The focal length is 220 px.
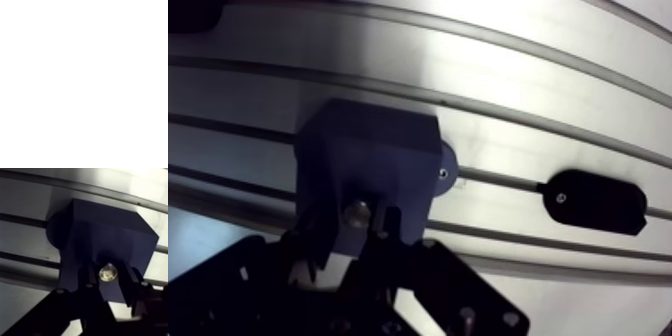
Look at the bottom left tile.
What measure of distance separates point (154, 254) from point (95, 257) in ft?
0.381

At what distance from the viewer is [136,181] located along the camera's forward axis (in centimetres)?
22.1

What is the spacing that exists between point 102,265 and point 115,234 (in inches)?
1.08

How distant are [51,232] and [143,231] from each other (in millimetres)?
102

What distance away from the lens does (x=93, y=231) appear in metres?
0.170

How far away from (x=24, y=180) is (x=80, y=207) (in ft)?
0.236

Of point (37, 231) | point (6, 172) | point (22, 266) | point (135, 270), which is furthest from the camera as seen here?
point (22, 266)

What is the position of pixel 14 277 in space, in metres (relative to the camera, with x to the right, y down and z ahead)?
(-0.089, 0.033, 0.265)

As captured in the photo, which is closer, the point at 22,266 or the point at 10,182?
the point at 10,182

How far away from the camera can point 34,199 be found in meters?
0.225

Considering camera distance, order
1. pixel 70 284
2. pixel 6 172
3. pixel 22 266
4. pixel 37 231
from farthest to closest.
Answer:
1. pixel 22 266
2. pixel 37 231
3. pixel 6 172
4. pixel 70 284

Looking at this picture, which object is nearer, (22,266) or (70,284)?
(70,284)

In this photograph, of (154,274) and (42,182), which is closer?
(42,182)

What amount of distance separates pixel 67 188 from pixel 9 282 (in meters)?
0.136

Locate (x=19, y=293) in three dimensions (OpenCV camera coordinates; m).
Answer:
(-0.083, 0.053, 0.266)

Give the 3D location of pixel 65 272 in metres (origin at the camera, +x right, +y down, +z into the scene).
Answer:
(-0.015, 0.017, 0.185)

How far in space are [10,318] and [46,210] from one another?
0.542 feet

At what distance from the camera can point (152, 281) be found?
11.22 inches

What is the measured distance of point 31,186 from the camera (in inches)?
8.61

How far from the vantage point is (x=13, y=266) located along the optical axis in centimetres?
26.4

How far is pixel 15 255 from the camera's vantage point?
0.855 feet

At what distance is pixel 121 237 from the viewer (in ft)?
0.571

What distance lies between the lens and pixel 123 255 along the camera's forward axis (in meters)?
0.181
